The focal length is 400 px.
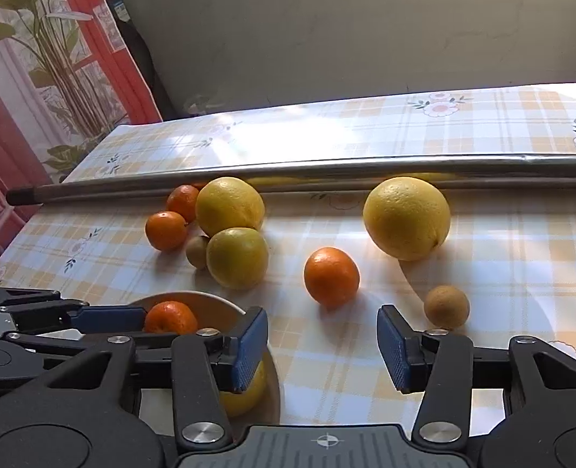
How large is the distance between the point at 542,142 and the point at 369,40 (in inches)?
46.50

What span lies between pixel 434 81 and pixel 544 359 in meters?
1.473

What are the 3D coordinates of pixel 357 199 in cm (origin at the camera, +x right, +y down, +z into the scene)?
(5.9, -2.9, 34.1)

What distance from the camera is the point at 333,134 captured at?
434 millimetres

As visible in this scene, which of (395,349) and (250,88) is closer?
(395,349)

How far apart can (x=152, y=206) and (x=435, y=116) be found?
0.329 m

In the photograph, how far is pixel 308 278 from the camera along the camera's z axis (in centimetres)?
26.3

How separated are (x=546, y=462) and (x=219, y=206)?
0.967ft

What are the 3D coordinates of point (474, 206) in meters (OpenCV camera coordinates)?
(0.144, -0.021, 0.289)

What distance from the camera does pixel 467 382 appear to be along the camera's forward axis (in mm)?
71

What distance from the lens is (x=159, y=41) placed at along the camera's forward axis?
1.610m

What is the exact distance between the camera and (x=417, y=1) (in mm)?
1152

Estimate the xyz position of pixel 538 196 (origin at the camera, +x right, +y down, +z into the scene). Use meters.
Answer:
(0.195, -0.028, 0.271)

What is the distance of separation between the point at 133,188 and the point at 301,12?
1.177 m

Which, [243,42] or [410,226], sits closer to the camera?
[410,226]

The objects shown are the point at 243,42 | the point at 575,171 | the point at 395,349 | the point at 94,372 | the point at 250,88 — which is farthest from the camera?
the point at 250,88

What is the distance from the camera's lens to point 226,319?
264 millimetres

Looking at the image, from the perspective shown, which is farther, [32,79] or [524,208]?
[32,79]

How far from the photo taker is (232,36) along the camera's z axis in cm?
149.2

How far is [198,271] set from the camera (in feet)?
1.126

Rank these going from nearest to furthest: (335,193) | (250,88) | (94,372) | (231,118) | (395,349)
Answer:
1. (94,372)
2. (395,349)
3. (335,193)
4. (231,118)
5. (250,88)

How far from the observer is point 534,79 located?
1167 millimetres
